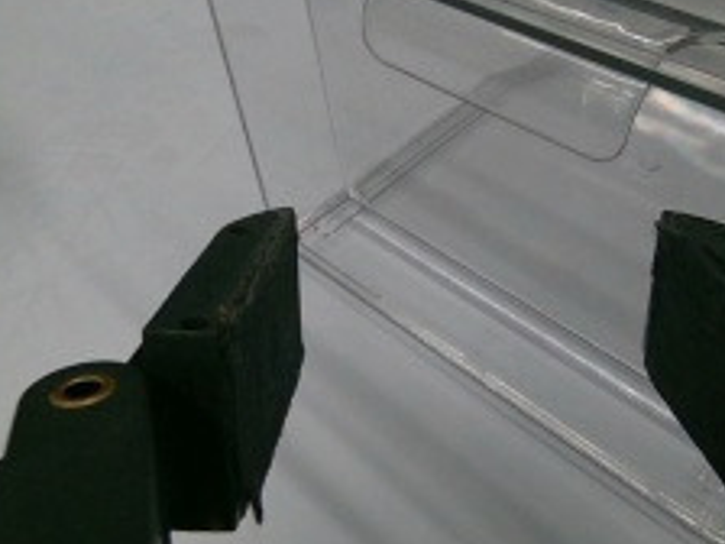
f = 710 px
the surface at (328,529) observed depth: 171 millimeters
depth to the surface at (218,163): 266 millimeters
depth to the surface at (360,147): 196 millimeters
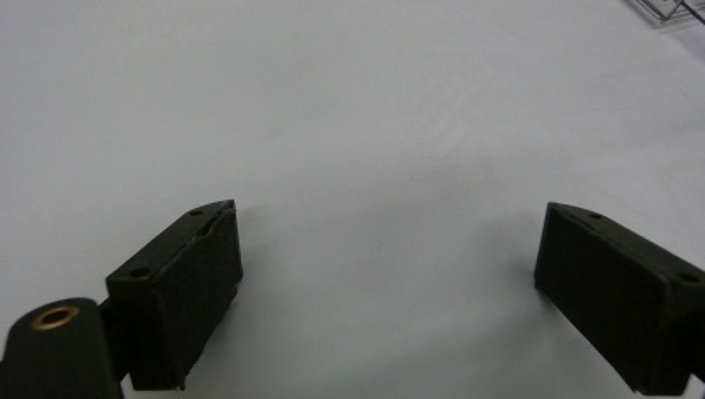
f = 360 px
the surface at (441,339) observed depth: 98 millimeters
depth to the surface at (466,90): 139 millimeters
depth to the surface at (483,341): 98 millimeters
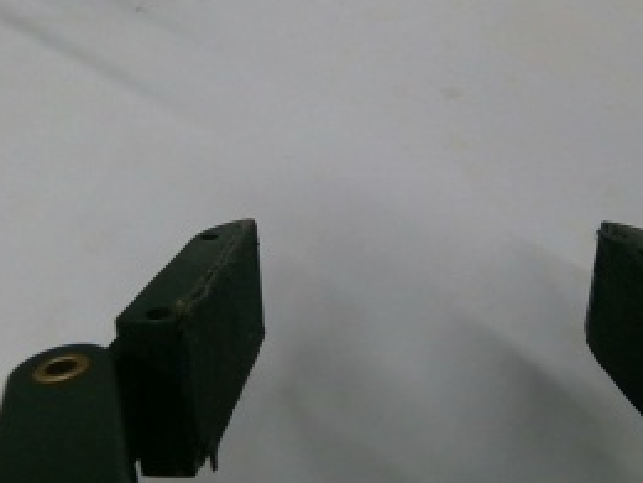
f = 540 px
the surface at (592,194) observed depth: 141 millimeters
depth to the surface at (28,204): 150 millimeters
depth to the surface at (196,400): 71 millimeters
